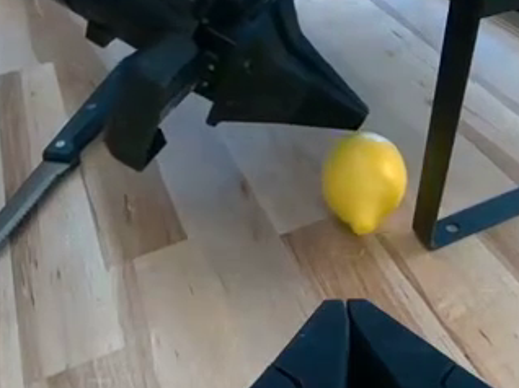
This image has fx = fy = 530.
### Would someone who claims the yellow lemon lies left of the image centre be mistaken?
Yes.

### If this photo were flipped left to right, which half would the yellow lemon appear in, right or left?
Left.

